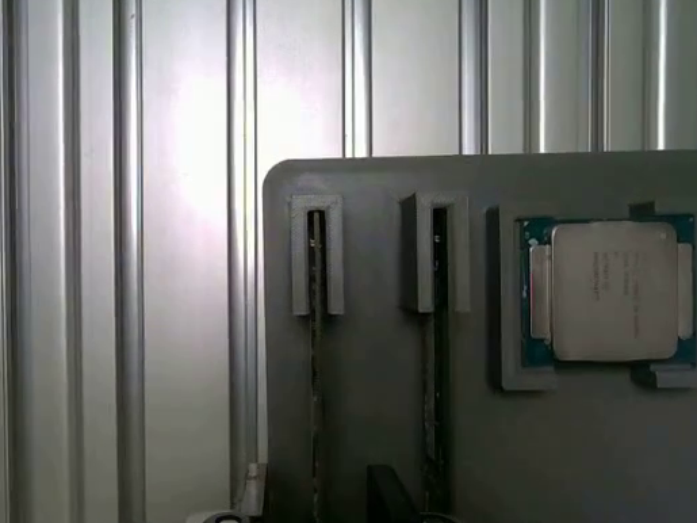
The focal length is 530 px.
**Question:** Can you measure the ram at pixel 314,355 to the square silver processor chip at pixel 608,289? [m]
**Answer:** They're about 0.091 m apart.

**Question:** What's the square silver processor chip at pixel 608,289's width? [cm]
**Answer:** Roughly 3.8 cm.

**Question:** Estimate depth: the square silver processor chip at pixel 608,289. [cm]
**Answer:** It's 16.0 cm away.

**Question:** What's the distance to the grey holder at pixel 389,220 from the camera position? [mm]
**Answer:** The grey holder at pixel 389,220 sits about 175 mm away.

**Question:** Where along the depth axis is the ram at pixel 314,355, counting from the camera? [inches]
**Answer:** 6.6 in or so.

